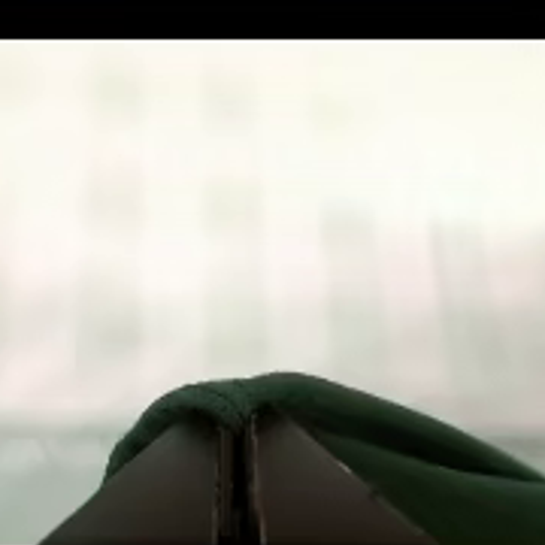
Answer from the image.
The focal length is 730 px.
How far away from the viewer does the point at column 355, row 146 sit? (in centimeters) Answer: About 50.9 centimeters
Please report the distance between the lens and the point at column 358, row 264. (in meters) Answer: About 0.472 meters
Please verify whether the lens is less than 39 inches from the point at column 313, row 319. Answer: Yes
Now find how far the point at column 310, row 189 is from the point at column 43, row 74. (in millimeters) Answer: About 196 millimeters
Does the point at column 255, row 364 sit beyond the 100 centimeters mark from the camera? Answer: No
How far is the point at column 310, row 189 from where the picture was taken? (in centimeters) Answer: About 48.9 centimeters
